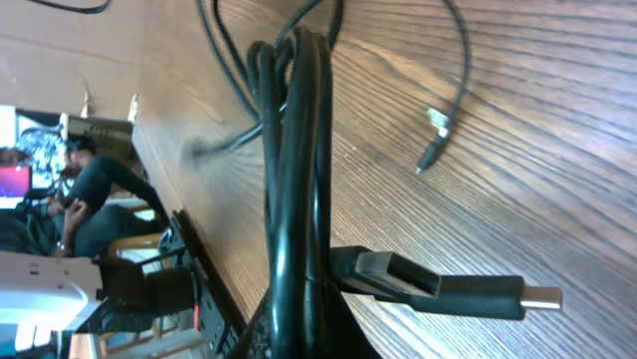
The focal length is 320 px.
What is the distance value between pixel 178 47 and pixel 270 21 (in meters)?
0.308

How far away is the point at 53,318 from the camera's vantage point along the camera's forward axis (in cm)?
34.2

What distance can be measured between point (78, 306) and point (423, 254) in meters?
0.365

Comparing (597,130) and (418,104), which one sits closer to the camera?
(597,130)

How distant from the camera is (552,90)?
0.180 m

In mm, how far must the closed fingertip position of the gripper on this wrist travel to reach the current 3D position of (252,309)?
358

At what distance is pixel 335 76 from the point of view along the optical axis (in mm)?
303

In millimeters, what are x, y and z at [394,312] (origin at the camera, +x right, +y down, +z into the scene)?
(63, 107, 257)

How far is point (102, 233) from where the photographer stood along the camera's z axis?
60.25 inches

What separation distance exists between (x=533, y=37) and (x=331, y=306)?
0.201 meters

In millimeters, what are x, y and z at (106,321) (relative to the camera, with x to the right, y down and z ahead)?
(-244, 167, 372)

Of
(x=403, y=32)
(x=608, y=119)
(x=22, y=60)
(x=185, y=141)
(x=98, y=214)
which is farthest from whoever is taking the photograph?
(x=98, y=214)

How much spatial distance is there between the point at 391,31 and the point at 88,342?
1511mm

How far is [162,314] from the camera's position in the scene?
427 millimetres

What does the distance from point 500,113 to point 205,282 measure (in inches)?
16.43

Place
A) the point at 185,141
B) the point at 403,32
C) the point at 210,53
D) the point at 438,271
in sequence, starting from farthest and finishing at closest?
1. the point at 185,141
2. the point at 210,53
3. the point at 403,32
4. the point at 438,271

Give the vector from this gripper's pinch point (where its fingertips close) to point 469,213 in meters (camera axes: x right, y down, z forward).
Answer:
(0.102, -0.011, 0.119)

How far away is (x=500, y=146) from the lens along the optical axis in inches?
7.89

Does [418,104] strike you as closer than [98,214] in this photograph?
Yes

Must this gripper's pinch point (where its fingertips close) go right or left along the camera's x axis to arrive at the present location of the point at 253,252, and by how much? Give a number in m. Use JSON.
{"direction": "left", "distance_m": 0.080}

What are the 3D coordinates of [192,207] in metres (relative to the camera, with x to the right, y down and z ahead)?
(-0.212, 0.051, 0.554)

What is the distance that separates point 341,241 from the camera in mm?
298

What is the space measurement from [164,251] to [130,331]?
6.01 inches

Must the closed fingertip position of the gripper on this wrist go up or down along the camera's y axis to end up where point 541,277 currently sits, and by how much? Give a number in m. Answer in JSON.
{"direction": "down", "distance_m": 0.022}

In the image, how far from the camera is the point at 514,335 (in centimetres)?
19.4

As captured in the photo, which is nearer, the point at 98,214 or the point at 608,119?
the point at 608,119

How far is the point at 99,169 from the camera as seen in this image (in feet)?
5.266
